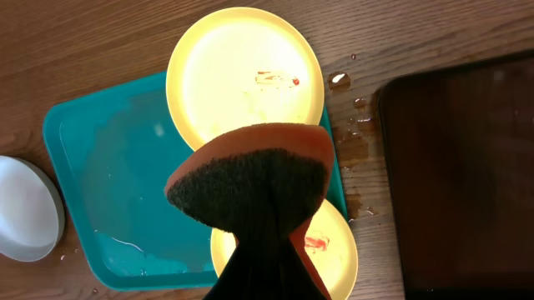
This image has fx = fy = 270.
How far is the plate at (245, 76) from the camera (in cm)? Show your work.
Actual size ≈ 17.7 cm
Opposite edges: (166, 88), (316, 57)
Size in pixels = √((316 − 166)² + (88 − 57)²) = 153 px
Distance = focal length × actual size / size in pixels = 270 × 17.7 / 153 = 31.2 cm
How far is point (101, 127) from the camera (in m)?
0.39
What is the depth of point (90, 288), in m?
0.47
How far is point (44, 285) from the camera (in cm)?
49.2
